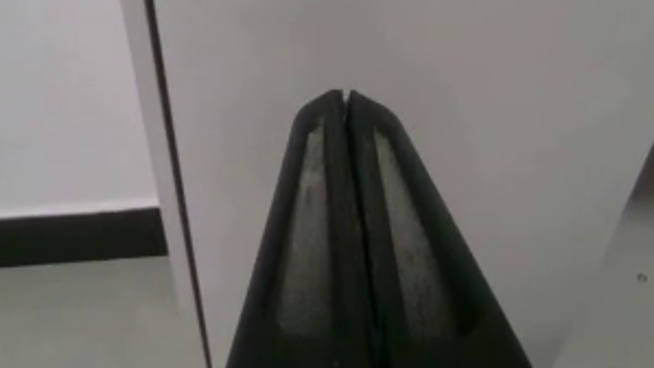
Answer this for the image: pixel [62, 31] closer to the camera than pixel [114, 250]?

Yes.

Answer this for the image: pixel [143, 196] closer to the camera than pixel [355, 33]?

No.

what depth is pixel [71, 281] at
(Unit: centimetres)

78.5

dist pixel [355, 33] to pixel [71, 281]? (Unit: centimetres)

59.4

What distance is pixel [1, 233] from the camera at? (Unit: centimetres)

75.5

Camera distance of pixel [90, 318]? (Unit: centimetres)

75.5

